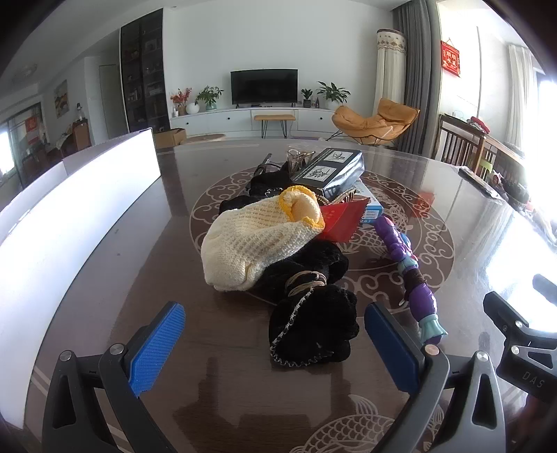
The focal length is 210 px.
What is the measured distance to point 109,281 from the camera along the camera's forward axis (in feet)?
0.539

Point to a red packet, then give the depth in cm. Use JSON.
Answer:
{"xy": [343, 217], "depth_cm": 13.3}

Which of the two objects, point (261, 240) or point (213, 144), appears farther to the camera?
point (213, 144)

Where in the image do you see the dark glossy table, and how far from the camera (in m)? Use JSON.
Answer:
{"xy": [139, 279], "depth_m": 0.169}

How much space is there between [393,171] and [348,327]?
350 millimetres

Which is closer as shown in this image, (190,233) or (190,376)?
(190,376)

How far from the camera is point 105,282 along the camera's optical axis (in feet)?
0.535

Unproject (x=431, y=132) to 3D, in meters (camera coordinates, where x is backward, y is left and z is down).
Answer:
(-1.657, -1.762, -1.214)

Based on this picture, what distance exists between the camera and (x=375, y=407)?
9.0 cm

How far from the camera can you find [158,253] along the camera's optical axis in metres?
0.195

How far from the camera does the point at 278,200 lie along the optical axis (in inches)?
5.72

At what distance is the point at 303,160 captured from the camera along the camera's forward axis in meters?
0.277

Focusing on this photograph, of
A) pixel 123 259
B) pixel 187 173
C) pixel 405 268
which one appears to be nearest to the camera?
pixel 405 268

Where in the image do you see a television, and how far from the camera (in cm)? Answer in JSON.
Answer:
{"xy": [265, 85], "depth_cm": 216.9}

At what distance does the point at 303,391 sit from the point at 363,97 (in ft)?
10.119

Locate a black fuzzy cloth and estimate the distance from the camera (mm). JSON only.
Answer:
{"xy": [313, 327], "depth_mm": 120}

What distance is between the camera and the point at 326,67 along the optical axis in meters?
1.965

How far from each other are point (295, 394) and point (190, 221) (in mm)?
204

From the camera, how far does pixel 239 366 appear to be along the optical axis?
11.8 centimetres

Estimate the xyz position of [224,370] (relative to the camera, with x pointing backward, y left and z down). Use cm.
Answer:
(-11.5, 3.1, 8.1)

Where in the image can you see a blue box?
[370,209]

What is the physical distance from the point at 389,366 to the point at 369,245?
0.146 meters

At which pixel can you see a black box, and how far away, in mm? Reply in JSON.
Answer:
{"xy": [330, 170], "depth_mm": 232}
